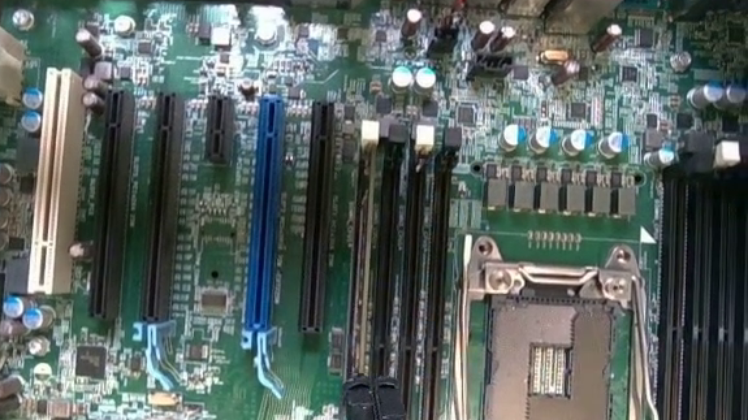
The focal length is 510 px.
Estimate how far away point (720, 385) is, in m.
0.201
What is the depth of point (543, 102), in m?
0.208
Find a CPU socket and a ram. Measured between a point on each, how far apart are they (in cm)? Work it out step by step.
CPU socket: at (553, 366), depth ~ 20.2 cm
Ram: at (364, 264), depth ~ 20.2 cm
Offset across the image ~ 8.5 cm
Depth offset = 20.2 - 20.2 = 0.0 cm
Distance = sqrt(offset across the image**2 + depth offset**2) = sqrt(8.5**2 + 0.0**2) = 8.5 cm
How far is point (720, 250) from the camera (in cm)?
20.3
